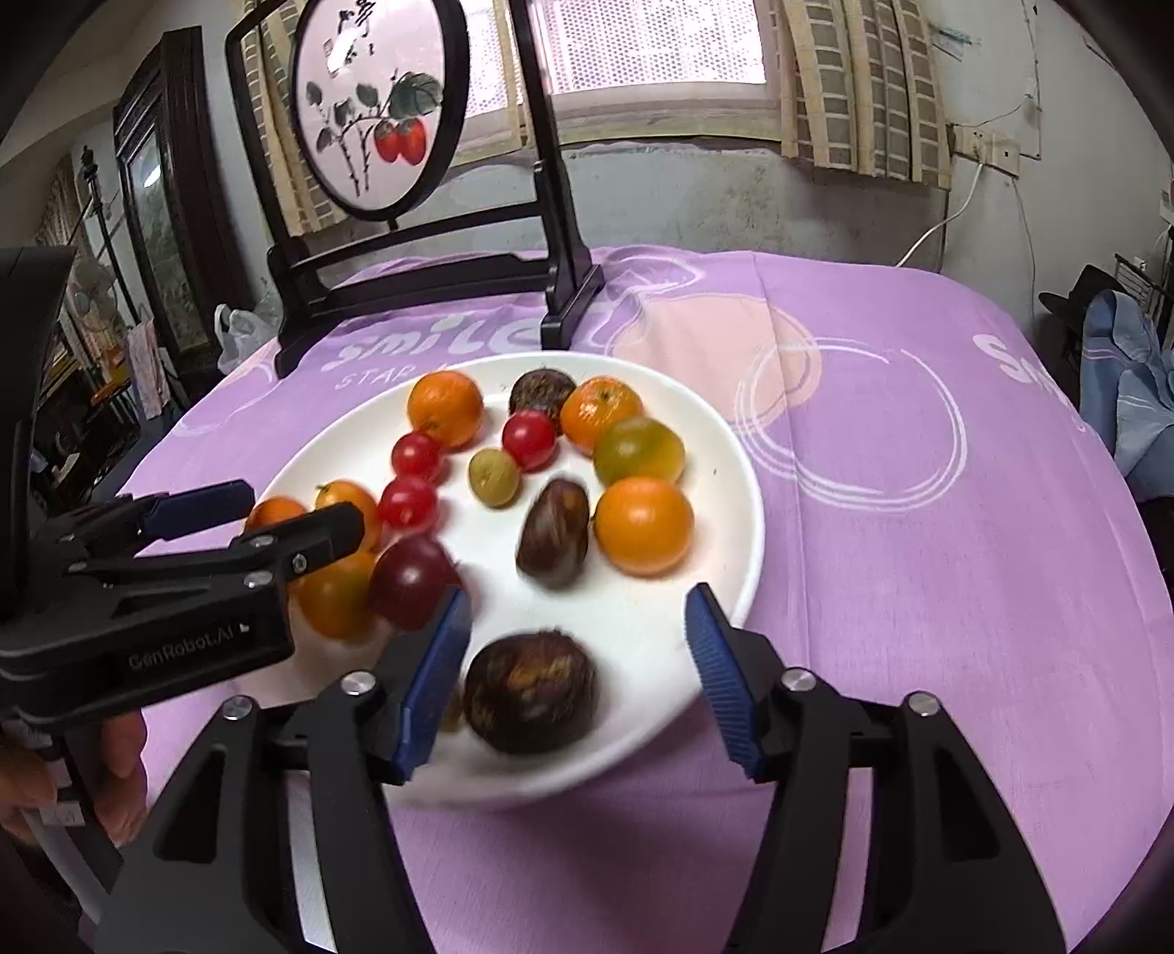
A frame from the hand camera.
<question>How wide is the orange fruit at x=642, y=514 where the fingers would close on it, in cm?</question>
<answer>4cm.</answer>
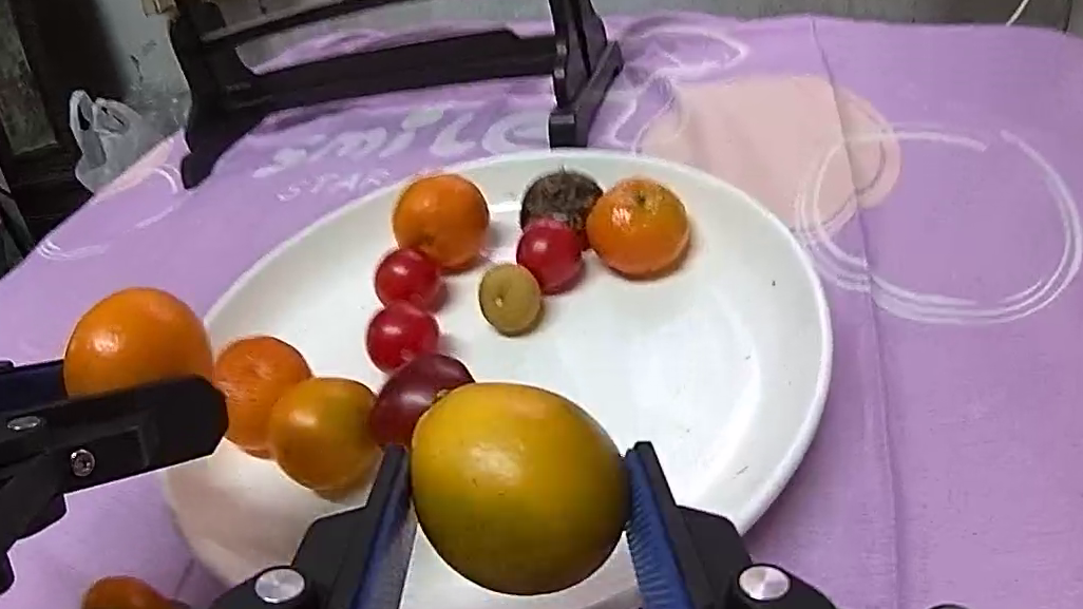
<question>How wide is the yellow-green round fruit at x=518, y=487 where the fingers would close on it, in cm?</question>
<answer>4cm.</answer>
